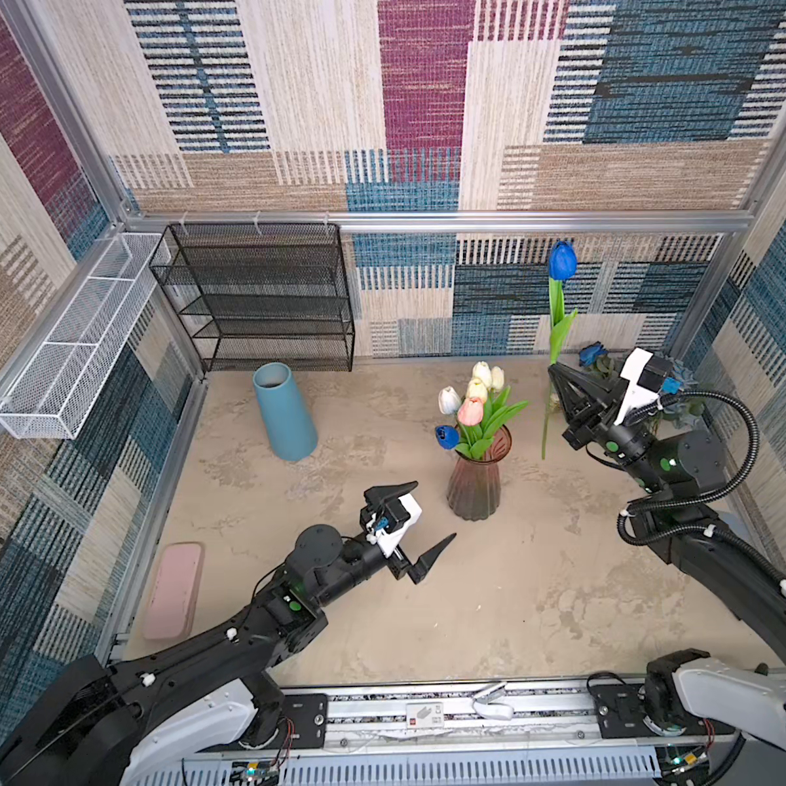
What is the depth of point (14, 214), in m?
0.71
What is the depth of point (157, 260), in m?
0.88
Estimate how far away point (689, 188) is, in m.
0.96
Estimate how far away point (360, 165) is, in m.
0.90
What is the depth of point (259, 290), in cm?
111.9
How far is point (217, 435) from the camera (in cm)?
109.3
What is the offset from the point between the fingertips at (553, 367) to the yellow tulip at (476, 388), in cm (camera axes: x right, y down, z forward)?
-9.5, 2.6, 7.8
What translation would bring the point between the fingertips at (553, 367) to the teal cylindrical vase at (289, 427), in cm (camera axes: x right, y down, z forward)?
-43.4, 9.3, 30.5
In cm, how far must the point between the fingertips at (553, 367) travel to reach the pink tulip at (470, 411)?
13.7
